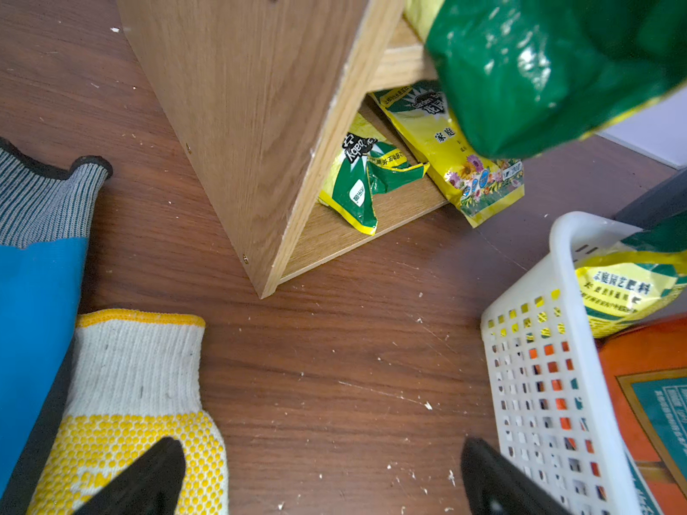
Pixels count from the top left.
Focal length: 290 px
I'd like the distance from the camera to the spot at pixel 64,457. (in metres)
0.133 meters.
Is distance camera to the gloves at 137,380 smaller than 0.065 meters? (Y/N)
N.
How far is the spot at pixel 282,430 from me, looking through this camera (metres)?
0.189 meters.
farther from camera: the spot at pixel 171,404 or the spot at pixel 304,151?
The spot at pixel 171,404.
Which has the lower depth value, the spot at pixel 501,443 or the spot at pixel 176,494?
The spot at pixel 176,494.
